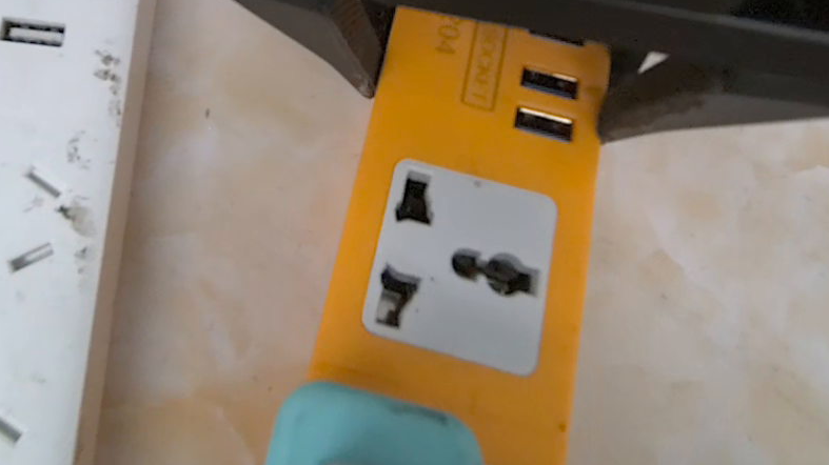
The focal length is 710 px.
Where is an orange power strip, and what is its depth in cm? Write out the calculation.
Position in the image: (462, 222)
Endpoints: (335, 267), (583, 295)
Size in pixels = √((583 − 335)² + (295 − 267)²) = 250 px
Real size ≈ 5.1 cm
Distance from the camera = focal length × real size / size in pixels = 710 × 5.1 / 250 = 14.5 cm
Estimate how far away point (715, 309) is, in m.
0.185
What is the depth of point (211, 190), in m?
0.170
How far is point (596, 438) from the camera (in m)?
0.168
